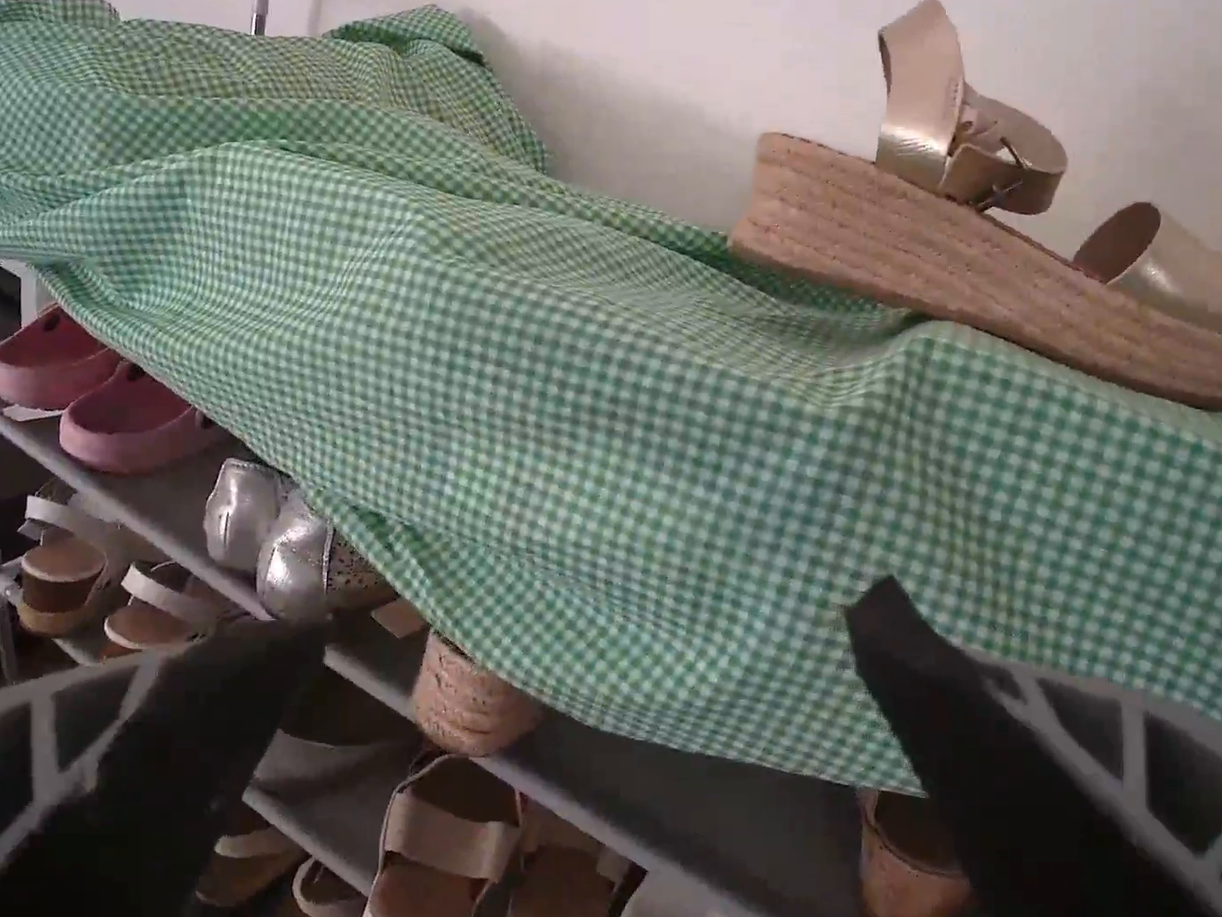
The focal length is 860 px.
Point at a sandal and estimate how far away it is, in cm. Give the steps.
Position in the image: (450, 822)
Edges: (381, 853), (484, 893)
Size in pixels = √((484 - 381)² + (893 - 853)²) = 110 px
Actual size ≈ 7.0 cm
Distance from the camera = focal length × actual size / size in pixels = 860 × 7.0 / 110 = 54.7 cm
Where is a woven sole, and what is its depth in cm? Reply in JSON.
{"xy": [837, 222], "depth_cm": 35.3}
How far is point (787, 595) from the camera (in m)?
0.28
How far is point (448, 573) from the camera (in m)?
0.38
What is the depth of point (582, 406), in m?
0.30
